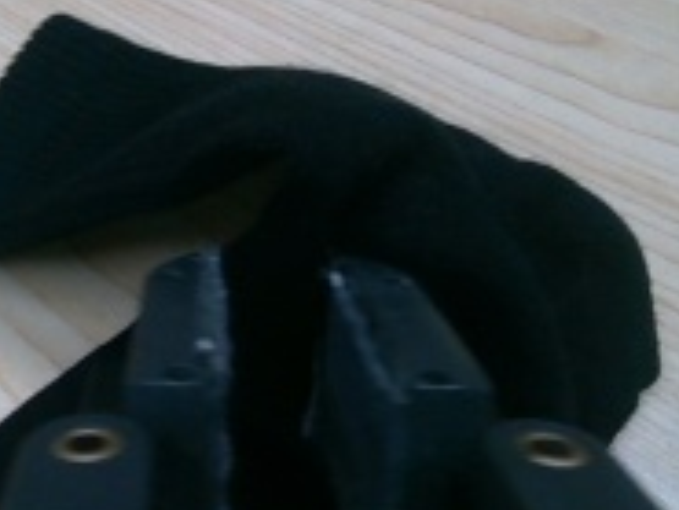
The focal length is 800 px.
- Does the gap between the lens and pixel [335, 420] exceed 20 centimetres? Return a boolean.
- false
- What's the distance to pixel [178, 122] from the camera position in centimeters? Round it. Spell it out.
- fifteen centimetres
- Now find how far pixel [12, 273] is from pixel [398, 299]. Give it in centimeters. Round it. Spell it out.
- nine centimetres
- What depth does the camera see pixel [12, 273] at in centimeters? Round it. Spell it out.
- fifteen centimetres
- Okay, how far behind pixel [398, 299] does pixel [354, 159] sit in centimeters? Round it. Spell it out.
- three centimetres
